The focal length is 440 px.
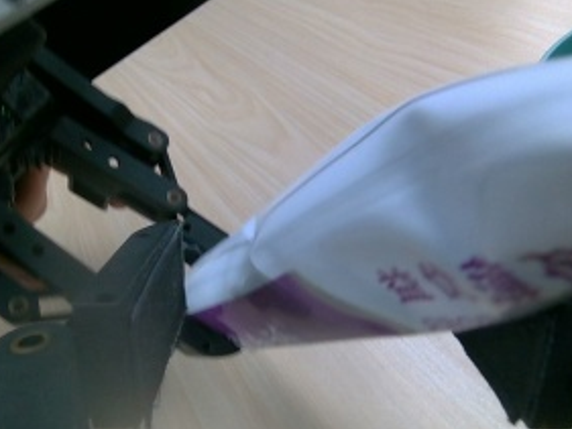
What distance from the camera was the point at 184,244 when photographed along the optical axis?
15.9 centimetres

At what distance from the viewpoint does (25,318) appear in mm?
126

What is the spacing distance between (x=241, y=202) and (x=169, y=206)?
14.9 cm

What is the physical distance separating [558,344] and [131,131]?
5.61 inches

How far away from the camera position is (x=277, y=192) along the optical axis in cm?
30.2

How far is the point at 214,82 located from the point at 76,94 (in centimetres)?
28.0

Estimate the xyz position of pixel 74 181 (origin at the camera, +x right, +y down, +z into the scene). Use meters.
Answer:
(-0.080, -0.012, 0.165)

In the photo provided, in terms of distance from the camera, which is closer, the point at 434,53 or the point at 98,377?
the point at 98,377

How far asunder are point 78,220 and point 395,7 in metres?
0.326

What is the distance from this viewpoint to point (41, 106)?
0.138 meters

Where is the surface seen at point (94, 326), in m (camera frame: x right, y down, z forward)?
(-0.029, 0.017, 0.065)

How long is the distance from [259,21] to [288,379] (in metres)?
0.371

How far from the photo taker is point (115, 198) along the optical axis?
166 mm

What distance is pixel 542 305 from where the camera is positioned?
6.6 cm

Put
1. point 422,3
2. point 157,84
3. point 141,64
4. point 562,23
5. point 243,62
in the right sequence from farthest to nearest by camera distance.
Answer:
1. point 141,64
2. point 157,84
3. point 243,62
4. point 422,3
5. point 562,23

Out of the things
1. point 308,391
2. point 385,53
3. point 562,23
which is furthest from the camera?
point 385,53

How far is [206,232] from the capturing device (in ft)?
0.534

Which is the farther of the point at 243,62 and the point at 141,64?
the point at 141,64

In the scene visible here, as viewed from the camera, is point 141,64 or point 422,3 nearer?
point 422,3

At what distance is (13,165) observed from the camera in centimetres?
13.9

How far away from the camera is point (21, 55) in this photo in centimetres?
12.8

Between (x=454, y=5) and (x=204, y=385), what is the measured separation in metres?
0.340

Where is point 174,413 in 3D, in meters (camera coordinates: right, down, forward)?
(-0.059, 0.104, 0.227)
